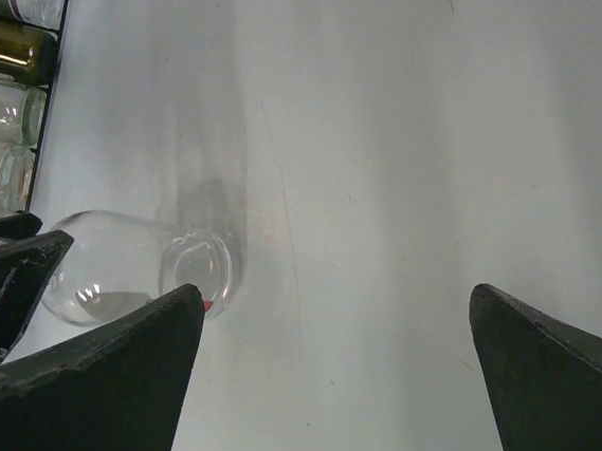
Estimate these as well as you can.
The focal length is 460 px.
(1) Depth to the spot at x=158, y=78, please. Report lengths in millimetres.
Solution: 565
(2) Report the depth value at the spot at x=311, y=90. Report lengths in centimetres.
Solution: 45
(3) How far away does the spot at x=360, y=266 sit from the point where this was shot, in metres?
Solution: 0.40
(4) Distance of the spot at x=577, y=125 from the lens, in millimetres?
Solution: 325
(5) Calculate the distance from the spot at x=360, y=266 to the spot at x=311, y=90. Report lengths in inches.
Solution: 7
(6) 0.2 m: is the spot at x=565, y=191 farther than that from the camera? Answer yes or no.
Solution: yes
